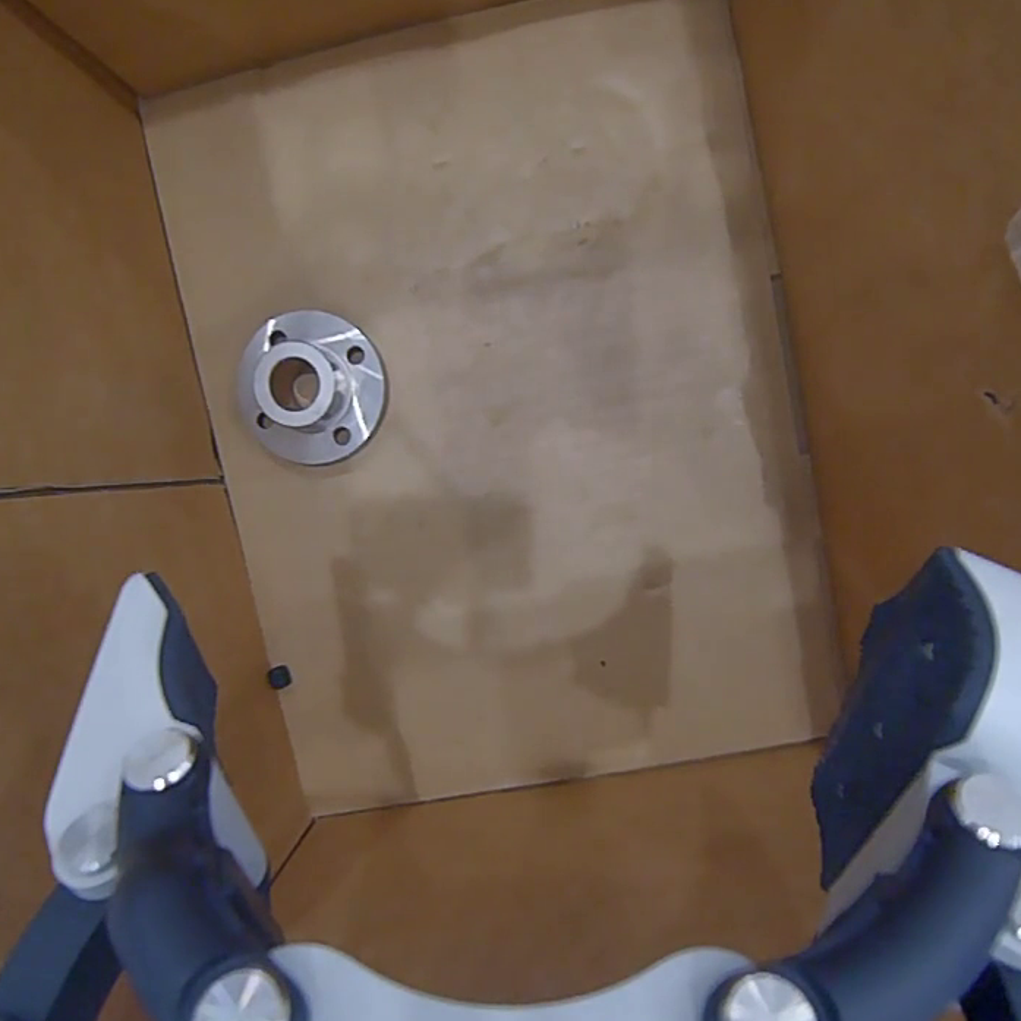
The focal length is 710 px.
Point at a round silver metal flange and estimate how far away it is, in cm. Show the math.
Location: (314, 384)
Edge pixels: (310, 309), (310, 465)
Apparent size = 465 - 309 = 156 px
Real size ≈ 5.6 cm
Depth = focal length × real size / apparent size = 710 × 5.6 / 156 = 25.5 cm
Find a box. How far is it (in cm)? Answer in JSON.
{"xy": [763, 249], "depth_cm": 24.5}
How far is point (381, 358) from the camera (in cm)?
26.1
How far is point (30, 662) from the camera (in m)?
0.164
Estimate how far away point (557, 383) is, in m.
0.257
